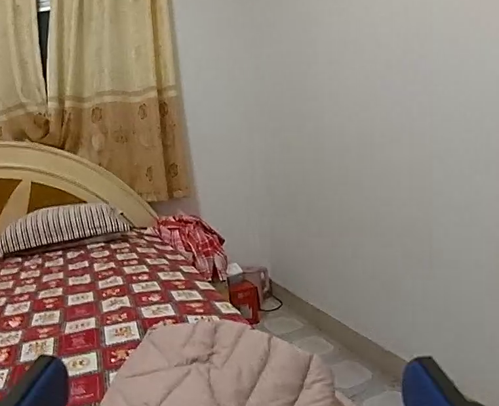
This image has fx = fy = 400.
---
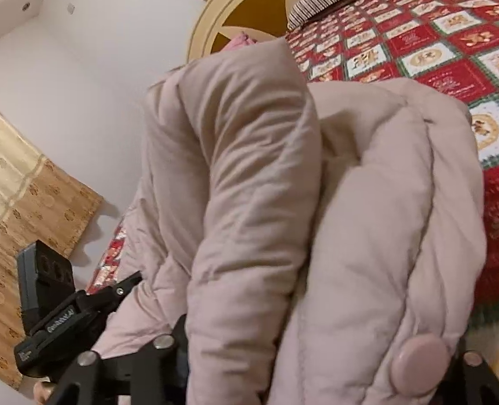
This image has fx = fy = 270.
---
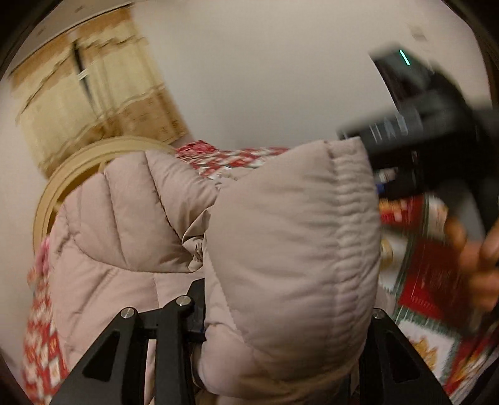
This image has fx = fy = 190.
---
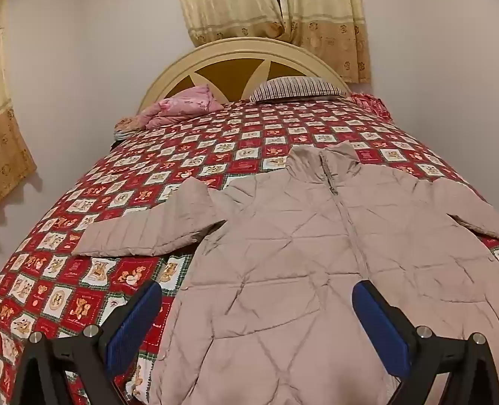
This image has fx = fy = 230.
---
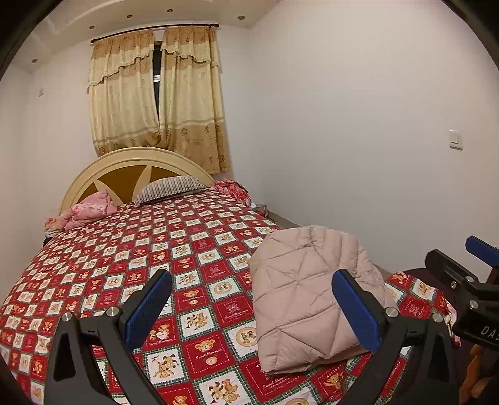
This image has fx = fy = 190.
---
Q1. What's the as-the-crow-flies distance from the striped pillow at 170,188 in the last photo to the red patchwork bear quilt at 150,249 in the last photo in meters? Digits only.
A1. 0.90

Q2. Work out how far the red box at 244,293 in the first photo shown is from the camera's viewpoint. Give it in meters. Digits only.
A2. 2.08

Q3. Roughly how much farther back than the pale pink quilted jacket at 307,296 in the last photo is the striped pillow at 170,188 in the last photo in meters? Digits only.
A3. 1.23

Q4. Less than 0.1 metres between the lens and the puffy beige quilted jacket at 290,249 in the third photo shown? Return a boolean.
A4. true

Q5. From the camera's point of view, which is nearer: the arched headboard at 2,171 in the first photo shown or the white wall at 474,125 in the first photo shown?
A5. white wall

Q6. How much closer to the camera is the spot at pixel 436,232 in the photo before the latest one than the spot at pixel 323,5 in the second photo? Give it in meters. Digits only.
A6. 0.71

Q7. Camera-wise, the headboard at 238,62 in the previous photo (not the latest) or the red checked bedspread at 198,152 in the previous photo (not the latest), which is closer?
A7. red checked bedspread

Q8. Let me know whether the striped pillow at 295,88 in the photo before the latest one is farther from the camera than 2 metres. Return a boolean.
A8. false

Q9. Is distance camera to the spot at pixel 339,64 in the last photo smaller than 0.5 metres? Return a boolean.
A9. false

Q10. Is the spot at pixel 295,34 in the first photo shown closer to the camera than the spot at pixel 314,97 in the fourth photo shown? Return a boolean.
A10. false

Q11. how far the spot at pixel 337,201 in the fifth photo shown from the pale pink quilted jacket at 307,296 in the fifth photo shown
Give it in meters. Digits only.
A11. 1.30

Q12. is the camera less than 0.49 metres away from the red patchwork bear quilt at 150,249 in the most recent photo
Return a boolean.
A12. false

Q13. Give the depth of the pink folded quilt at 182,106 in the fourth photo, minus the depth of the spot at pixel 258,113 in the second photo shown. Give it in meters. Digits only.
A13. 1.31

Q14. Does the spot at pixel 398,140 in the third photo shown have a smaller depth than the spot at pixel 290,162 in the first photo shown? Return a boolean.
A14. true

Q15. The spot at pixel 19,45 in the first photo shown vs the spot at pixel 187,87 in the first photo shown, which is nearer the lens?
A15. spot at pixel 19,45 in the first photo shown

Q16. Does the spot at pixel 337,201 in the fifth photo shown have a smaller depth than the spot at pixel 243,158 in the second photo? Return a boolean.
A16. false

